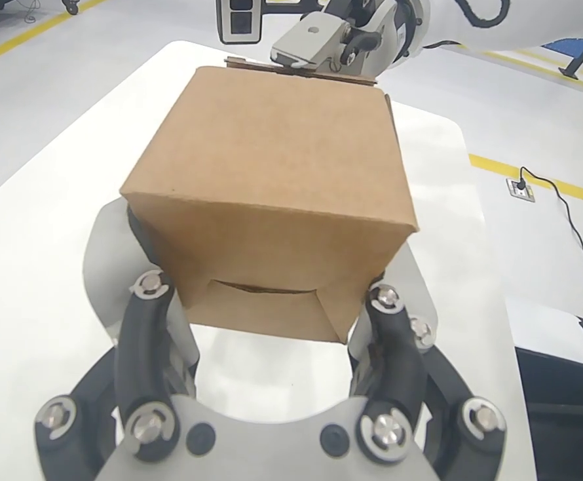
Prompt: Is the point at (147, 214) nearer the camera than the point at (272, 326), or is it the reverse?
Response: the point at (147, 214)

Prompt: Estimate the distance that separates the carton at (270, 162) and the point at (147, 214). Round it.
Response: approx. 4 centimetres

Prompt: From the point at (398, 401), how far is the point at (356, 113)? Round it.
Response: approx. 9 centimetres

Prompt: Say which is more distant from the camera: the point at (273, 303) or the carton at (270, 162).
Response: the point at (273, 303)

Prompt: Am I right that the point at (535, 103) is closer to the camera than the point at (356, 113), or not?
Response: no

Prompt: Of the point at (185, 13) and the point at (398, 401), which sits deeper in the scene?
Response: the point at (185, 13)

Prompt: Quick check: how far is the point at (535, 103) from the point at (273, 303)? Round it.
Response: approx. 271 centimetres

